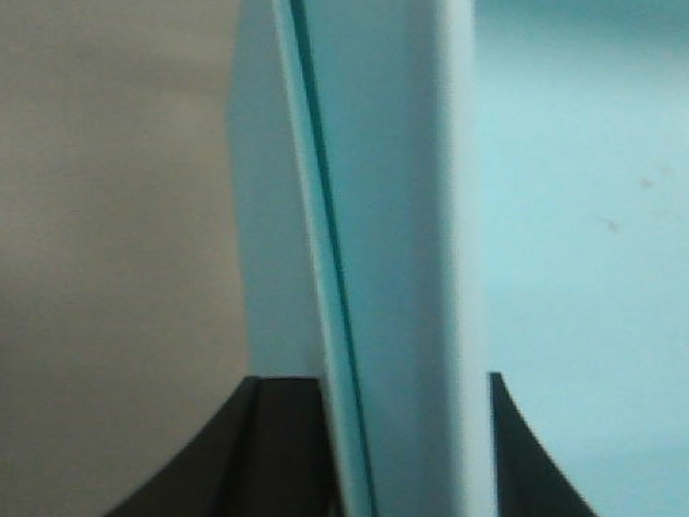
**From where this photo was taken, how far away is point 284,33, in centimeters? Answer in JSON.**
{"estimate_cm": 12.2}

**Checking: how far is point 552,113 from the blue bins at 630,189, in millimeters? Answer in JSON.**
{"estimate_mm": 33}

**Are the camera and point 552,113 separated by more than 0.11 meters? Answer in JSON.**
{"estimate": true}

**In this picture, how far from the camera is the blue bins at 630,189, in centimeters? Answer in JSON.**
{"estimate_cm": 20.6}

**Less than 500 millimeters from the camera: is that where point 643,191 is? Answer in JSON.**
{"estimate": true}

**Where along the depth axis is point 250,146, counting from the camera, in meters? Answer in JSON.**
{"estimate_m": 0.182}

